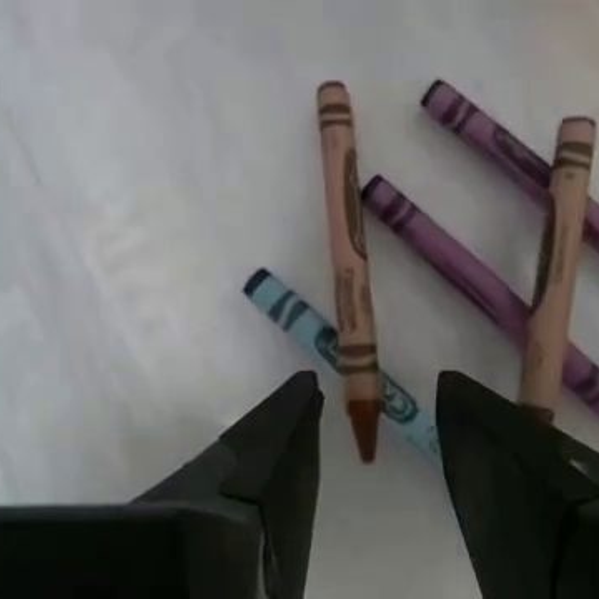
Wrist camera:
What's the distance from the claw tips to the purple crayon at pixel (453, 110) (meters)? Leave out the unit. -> 0.079
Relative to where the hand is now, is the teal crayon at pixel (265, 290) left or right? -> left
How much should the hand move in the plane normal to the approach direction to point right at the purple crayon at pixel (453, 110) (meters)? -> right 0.022, up 0.055
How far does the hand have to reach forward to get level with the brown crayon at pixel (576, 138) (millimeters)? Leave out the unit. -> 38
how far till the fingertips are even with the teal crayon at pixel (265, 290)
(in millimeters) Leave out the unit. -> 27
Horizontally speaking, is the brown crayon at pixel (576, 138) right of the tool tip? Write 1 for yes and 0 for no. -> 1
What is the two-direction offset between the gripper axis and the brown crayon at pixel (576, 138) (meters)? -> right 0.049, up 0.049
